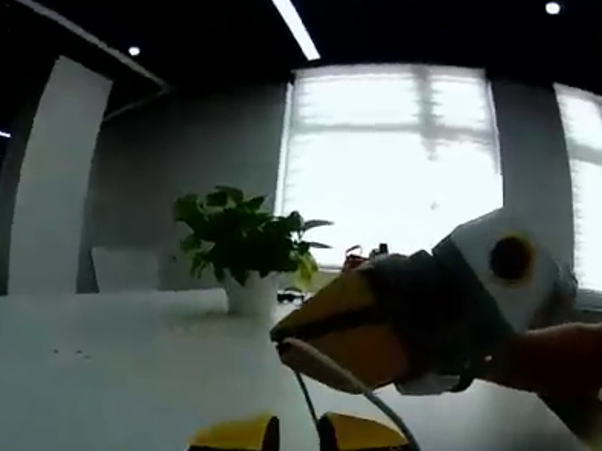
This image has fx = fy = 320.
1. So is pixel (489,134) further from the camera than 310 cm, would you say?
No.
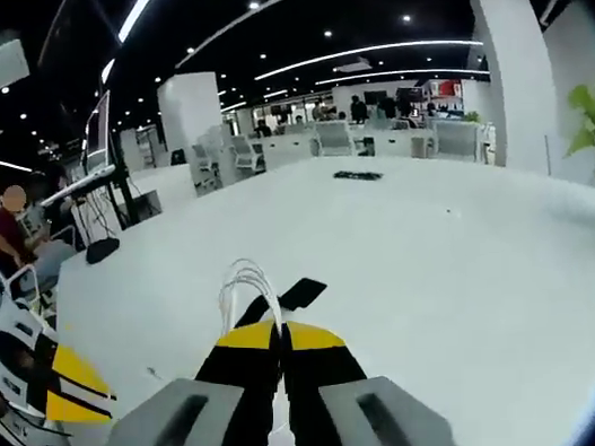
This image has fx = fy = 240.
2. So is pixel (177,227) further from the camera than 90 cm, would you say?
No.
